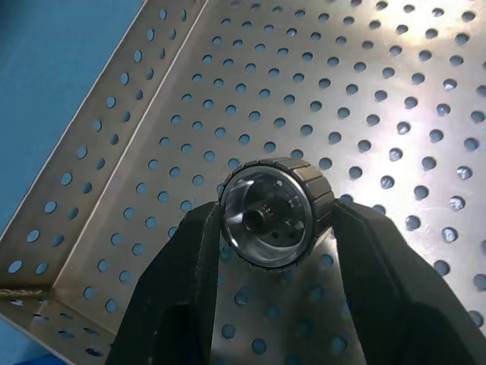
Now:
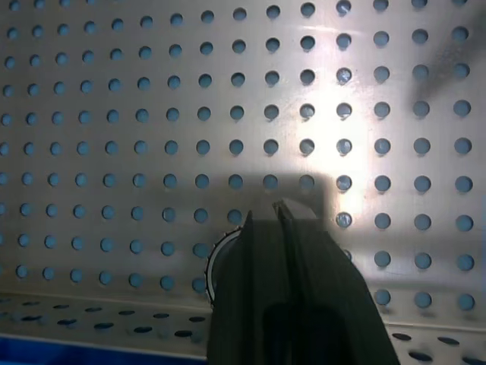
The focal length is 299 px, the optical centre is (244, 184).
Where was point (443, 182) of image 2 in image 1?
out of view
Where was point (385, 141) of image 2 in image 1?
out of view
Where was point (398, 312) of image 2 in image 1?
out of view
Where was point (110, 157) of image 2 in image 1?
hidden
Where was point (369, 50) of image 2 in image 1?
out of view
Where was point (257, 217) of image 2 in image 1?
on the gripper
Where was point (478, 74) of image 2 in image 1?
out of view
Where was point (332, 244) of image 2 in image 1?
on the gripper
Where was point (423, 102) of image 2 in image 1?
out of view
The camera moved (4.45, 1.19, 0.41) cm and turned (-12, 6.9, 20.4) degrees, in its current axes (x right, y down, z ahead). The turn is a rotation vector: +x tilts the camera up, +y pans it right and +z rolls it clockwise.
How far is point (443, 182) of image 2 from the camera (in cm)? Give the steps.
Match in image 1: out of view, so can't triangulate
Depth by eye ≈ 12.3 cm
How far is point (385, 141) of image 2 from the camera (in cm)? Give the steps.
Match in image 1: out of view, so can't triangulate
Depth by eye ≈ 12.7 cm
